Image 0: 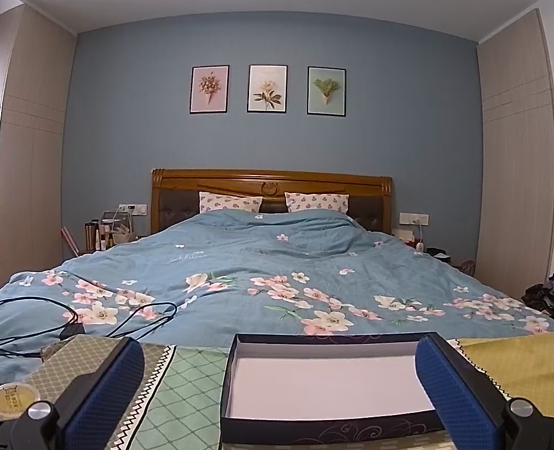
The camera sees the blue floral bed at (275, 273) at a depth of 106 centimetres.
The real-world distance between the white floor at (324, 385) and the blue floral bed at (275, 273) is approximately 69 centimetres.
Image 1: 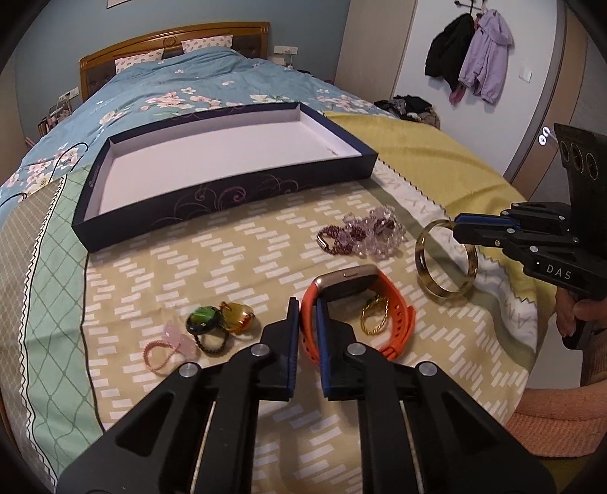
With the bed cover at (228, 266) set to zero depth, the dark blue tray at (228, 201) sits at 3 centimetres.
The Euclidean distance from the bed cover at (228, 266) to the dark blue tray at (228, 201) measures 6 centimetres.
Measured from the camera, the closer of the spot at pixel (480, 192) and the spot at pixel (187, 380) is the spot at pixel (187, 380).
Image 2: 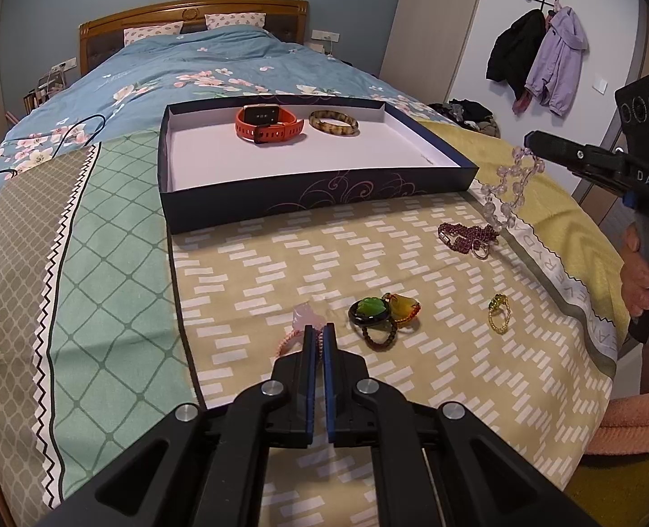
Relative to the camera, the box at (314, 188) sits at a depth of 18 centimetres.
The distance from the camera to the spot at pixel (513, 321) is 16 centimetres.
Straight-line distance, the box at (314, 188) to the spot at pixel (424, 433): 16 centimetres.
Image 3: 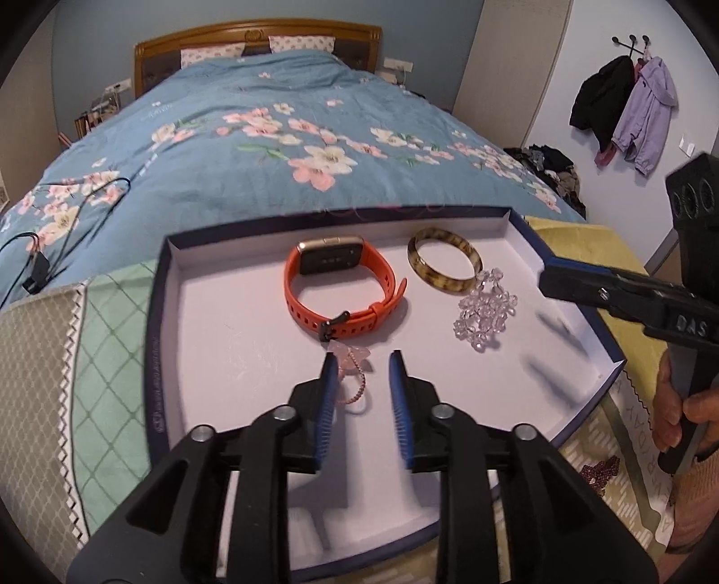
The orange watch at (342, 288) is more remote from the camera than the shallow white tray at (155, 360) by 8 centimetres.
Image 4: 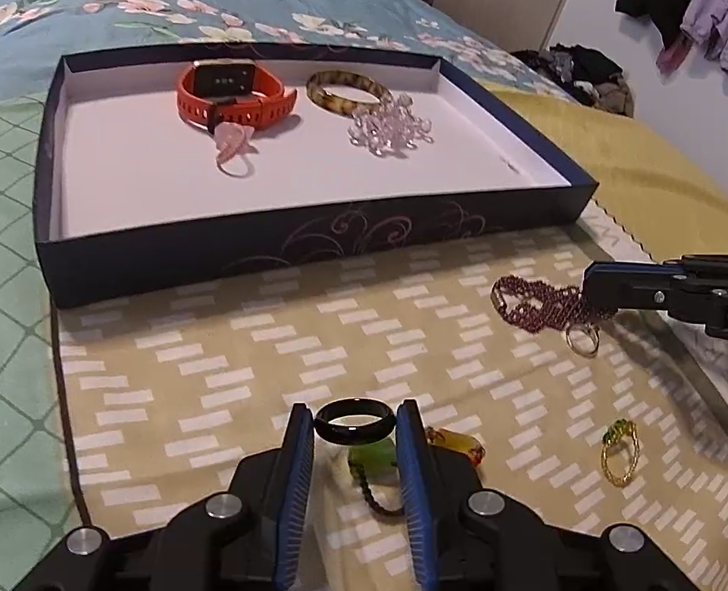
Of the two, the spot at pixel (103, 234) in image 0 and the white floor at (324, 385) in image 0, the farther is the spot at pixel (103, 234) in image 0.
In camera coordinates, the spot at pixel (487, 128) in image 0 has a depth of 237 centimetres.
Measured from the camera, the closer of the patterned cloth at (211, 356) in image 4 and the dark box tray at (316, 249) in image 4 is the patterned cloth.
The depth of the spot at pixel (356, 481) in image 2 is 9 centimetres.
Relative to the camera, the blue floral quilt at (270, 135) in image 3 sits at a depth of 43 centimetres.
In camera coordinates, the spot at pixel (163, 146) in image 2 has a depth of 18 centimetres.
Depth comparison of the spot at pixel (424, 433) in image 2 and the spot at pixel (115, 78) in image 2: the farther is the spot at pixel (115, 78) in image 2.
